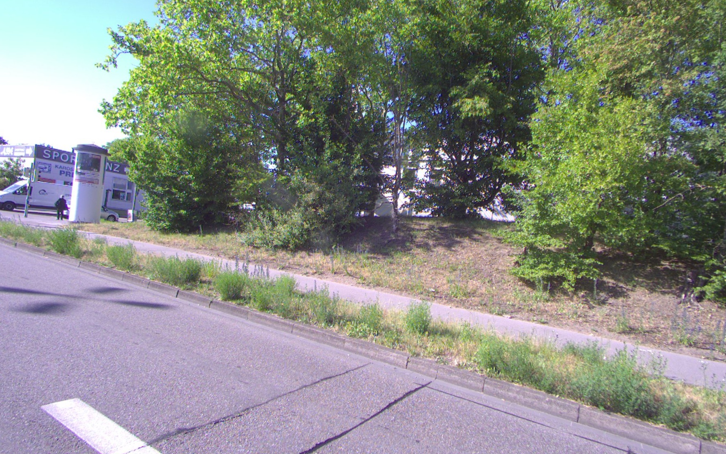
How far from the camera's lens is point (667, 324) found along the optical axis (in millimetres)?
7935

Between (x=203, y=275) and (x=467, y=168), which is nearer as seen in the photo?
(x=203, y=275)

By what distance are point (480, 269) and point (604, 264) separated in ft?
10.5

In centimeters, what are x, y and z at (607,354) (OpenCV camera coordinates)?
(364, 183, 585)

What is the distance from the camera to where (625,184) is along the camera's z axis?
873 centimetres

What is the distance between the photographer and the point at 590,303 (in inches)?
355

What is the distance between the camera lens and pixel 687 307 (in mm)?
8416

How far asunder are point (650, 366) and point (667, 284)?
196 inches

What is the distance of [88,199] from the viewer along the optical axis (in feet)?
69.6

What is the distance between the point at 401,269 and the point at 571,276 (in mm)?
4489

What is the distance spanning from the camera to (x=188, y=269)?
27.8 feet

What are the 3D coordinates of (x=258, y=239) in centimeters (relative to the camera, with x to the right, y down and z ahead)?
(-368, 45, 1419)

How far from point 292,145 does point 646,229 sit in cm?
1253

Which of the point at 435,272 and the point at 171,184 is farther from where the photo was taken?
the point at 171,184

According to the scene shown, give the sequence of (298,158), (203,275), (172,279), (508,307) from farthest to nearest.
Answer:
(298,158) > (203,275) > (508,307) > (172,279)

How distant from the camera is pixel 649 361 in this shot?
614cm

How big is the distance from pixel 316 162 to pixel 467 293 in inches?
372

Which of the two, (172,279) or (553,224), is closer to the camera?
(172,279)

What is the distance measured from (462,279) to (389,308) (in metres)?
3.43

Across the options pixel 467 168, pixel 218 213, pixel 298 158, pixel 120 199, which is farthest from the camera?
pixel 120 199

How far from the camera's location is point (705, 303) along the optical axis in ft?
27.8

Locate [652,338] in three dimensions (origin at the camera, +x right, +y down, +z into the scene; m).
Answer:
(5.46, 2.02, 7.37)

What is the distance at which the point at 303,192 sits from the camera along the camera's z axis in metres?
14.6
